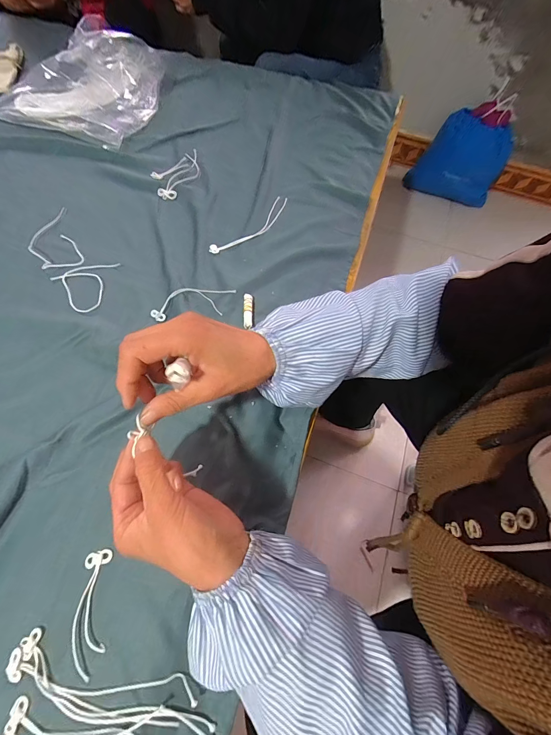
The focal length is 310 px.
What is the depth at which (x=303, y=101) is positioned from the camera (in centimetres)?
76.8

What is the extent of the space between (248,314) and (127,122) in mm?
580

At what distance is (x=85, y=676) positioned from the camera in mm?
271

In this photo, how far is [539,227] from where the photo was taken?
1427 mm

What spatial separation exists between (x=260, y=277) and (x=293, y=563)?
1.235 ft

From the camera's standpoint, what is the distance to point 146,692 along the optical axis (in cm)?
26.7

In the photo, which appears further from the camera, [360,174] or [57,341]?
[360,174]

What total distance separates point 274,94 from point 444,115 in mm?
1231

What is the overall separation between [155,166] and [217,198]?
6.74 inches

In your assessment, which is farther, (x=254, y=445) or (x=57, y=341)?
(x=57, y=341)

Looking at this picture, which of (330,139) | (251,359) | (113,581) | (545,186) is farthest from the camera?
(545,186)

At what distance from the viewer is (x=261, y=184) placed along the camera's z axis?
24.56 inches

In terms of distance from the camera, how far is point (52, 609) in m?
0.299

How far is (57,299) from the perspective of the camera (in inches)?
17.98

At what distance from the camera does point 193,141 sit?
0.668 meters

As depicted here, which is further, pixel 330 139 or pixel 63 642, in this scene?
pixel 330 139

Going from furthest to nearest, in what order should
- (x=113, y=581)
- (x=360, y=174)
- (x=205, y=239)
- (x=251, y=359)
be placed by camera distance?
(x=360, y=174) → (x=205, y=239) → (x=113, y=581) → (x=251, y=359)

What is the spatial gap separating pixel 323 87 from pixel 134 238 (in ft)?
2.199

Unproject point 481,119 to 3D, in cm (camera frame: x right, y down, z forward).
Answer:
(79.1, -95.5, 118.7)

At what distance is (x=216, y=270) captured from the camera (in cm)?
48.9

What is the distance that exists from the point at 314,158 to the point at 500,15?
1287mm

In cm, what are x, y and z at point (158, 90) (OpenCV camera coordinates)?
(-28.3, -66.7, 74.2)

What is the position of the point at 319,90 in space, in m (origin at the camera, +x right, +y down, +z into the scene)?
(0.113, -0.702, 0.782)
